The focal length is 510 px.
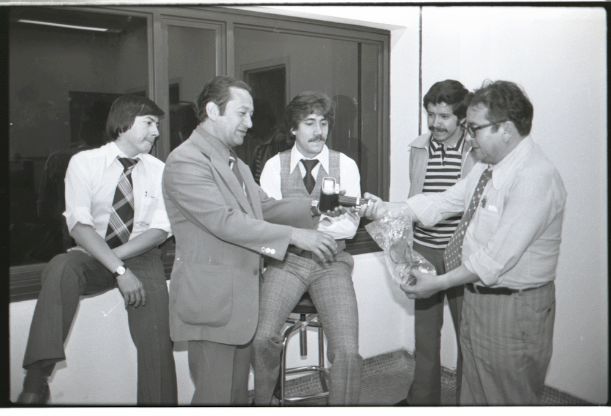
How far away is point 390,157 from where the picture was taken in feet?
7.53

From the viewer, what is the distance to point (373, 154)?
228cm

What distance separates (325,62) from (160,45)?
669 millimetres

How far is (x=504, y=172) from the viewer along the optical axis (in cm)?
187

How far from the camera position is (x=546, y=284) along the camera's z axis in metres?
1.88

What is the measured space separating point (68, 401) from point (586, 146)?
2256mm

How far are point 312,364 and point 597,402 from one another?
1.27 meters

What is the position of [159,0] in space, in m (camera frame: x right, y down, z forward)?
(-0.56, -0.79, 1.95)

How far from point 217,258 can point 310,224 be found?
0.43m

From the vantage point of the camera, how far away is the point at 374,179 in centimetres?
228

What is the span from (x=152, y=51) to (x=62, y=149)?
1.65ft

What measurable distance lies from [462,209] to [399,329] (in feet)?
2.37

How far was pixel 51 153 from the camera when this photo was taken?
1.90 meters

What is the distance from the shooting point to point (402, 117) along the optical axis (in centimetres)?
226

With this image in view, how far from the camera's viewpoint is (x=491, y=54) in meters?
2.10

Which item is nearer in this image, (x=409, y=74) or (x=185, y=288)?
(x=185, y=288)

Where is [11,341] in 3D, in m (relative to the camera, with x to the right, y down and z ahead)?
(-1.12, 0.51, 1.95)

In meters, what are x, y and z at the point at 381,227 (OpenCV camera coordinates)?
(0.32, 0.08, 2.17)

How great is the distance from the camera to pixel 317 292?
2117 millimetres
